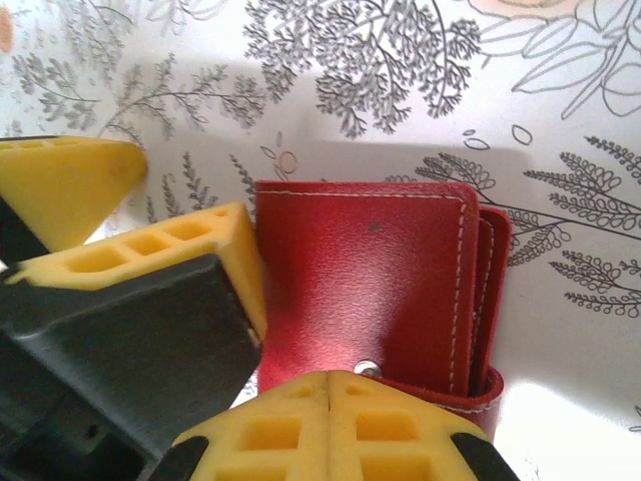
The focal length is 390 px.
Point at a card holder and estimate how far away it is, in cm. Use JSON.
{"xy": [384, 273], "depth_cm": 8.8}
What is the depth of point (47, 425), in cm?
7.4
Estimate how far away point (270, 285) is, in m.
0.110
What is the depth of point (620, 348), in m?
0.086
